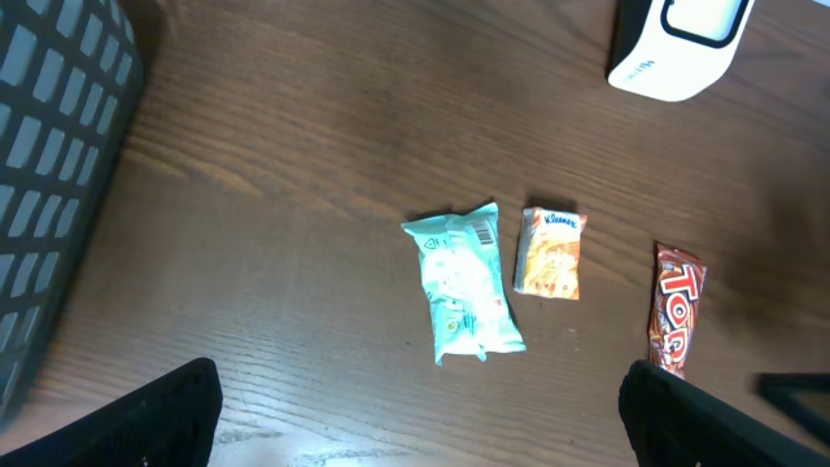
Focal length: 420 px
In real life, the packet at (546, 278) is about 70 millimeters long.
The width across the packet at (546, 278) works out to 49 millimeters.
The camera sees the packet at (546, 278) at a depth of 348 millimeters.
